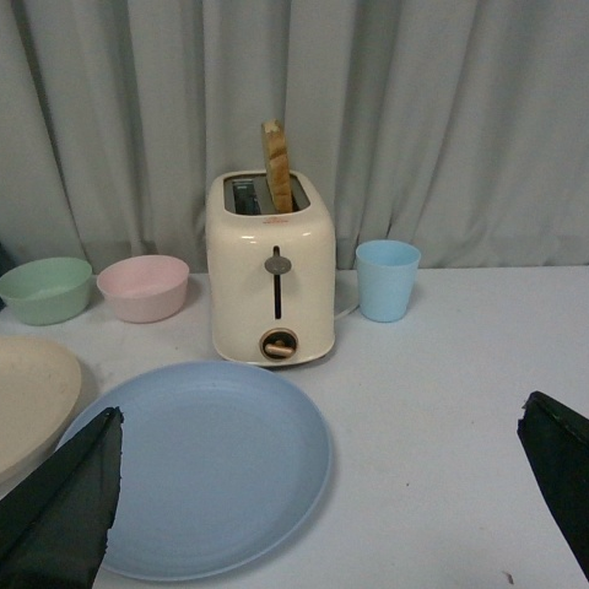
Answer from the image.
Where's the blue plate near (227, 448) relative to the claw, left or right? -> left
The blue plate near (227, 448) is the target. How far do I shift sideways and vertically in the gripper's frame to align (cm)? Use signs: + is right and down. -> [-3.9, 25.9]
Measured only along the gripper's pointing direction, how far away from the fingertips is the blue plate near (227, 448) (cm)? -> 23.1
